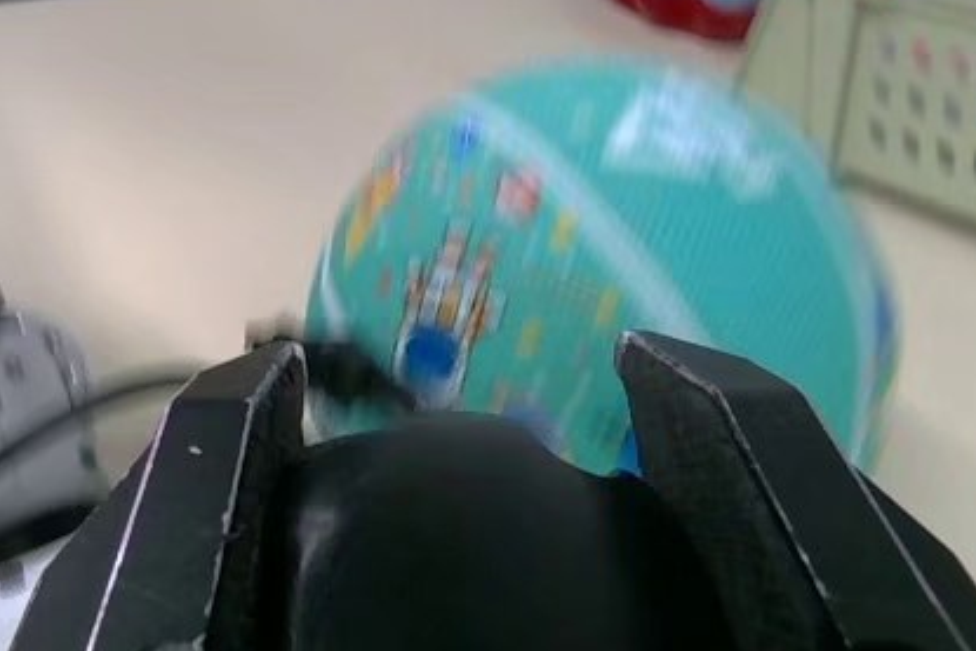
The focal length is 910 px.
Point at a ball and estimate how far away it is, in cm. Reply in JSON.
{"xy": [577, 200], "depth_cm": 21.1}
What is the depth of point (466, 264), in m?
0.217
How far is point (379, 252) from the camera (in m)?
0.234
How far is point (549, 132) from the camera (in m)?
0.227
